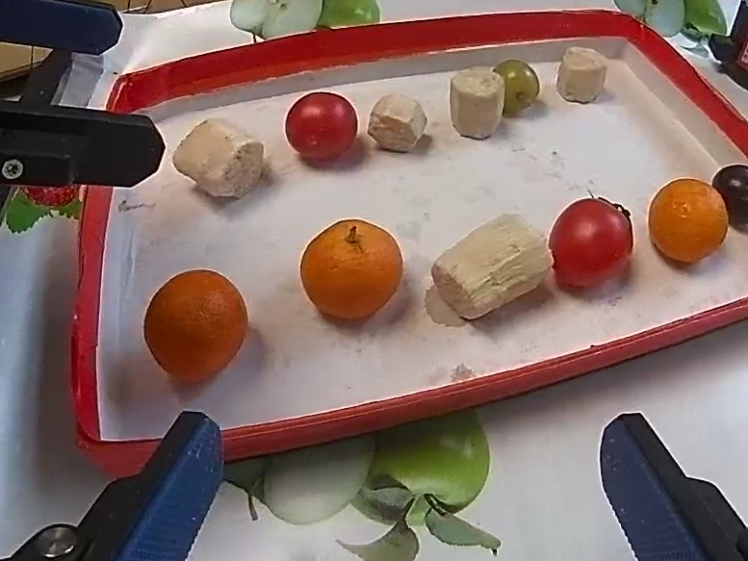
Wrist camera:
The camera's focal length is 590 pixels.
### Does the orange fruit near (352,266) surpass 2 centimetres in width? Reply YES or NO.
YES

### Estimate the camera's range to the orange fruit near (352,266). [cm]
19.5 centimetres

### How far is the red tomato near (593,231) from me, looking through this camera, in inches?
8.3 inches

